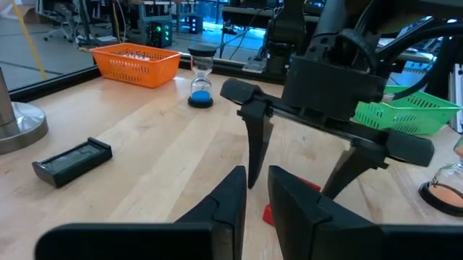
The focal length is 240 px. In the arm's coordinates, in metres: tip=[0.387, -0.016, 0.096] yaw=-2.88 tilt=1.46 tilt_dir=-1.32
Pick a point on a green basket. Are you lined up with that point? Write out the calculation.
Green basket: pixel (417, 115)
Going straight down, the gripper lands: below the picture
Gap right in the picture ≈ 0.288 m
Gap up in the picture ≈ 0.257 m
Picture right, in the arm's axes = (cos(yaw), sin(yaw)) = (cos(-2.88), sin(-2.88)) = (-0.966, -0.259)
Picture up, in the arm's axes = (-sin(yaw), cos(yaw)) = (0.259, -0.966)
Move = gap right * picture right + gap up * picture up = 0.288 * (-0.966, -0.259) + 0.257 * (0.259, -0.966) = (-0.212, -0.323) m
Goal = tip + move = (0.387, -0.016) + (-0.212, -0.323) = (0.175, -0.339) m
Distance to move = sqrt((-0.212)^2 + (-0.323)^2) = 0.386 m
Lined up (within 0.02 m)? 0.386 >= 0.02, so no
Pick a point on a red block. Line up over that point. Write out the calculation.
Red block: pixel (265, 216)
Going straight down, the gripper lands: below the picture
Gap right in the picture ≈ 0.030 m
Gap up in the picture ≈ 0.066 m
Picture right, in the arm's axes = (cos(yaw), sin(yaw)) = (cos(-2.88), sin(-2.88)) = (-0.966, -0.259)
Picture up, in the arm's axes = (-sin(yaw), cos(yaw)) = (0.259, -0.966)
Move = gap right * picture right + gap up * picture up = 0.030 * (-0.966, -0.259) + 0.066 * (0.259, -0.966) = (-0.012, -0.072) m
Goal = tip + move = (0.387, -0.016) + (-0.012, -0.072) = (0.375, -0.088) m
Distance to move = sqrt((-0.012)^2 + (-0.072)^2) = 0.073 m
Lined up before moving (within 0.02 m)? 0.073 >= 0.02, so no
